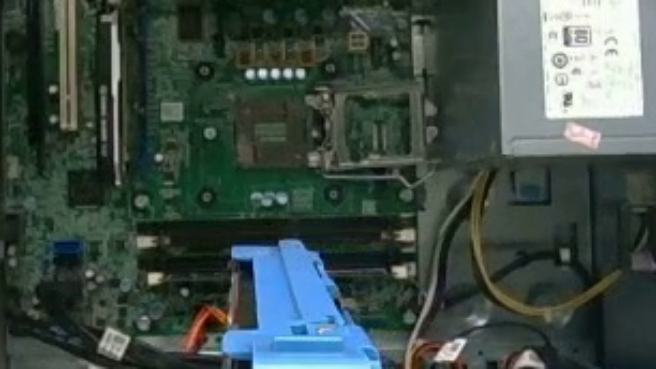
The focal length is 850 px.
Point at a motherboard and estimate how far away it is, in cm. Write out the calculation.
Pixel: (202, 106)
Endpoints: (5, 129), (431, 129)
Apparent span = 431 - 5 = 426 px
Actual span ≈ 24.7 cm
Depth = focal length · actual span / apparent span = 850 · 24.7 / 426 = 49.3 cm
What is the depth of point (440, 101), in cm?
48.3
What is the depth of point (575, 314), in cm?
50.3
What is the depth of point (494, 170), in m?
0.487
